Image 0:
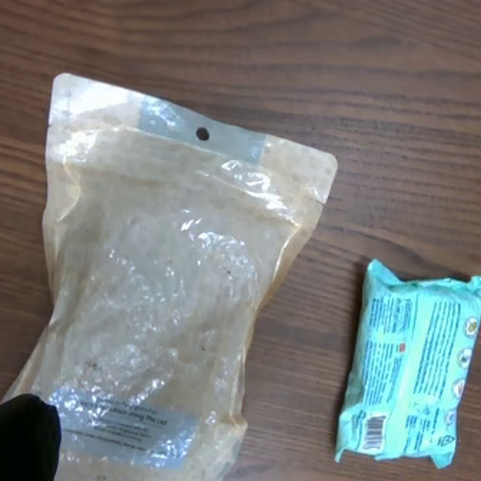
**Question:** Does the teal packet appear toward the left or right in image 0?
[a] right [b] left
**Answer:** [a] right

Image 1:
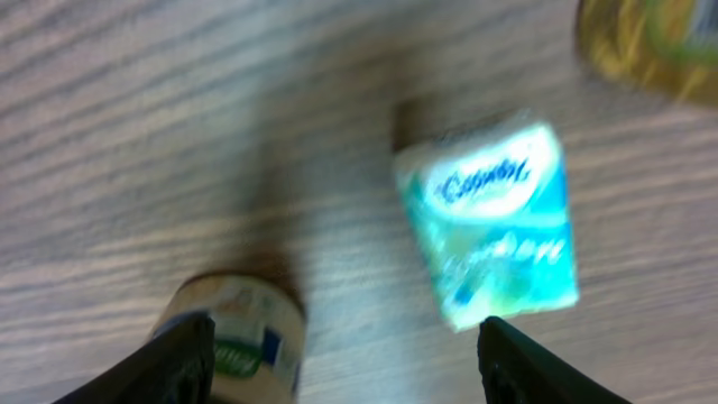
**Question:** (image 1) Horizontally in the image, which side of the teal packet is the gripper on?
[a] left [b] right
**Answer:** [a] left

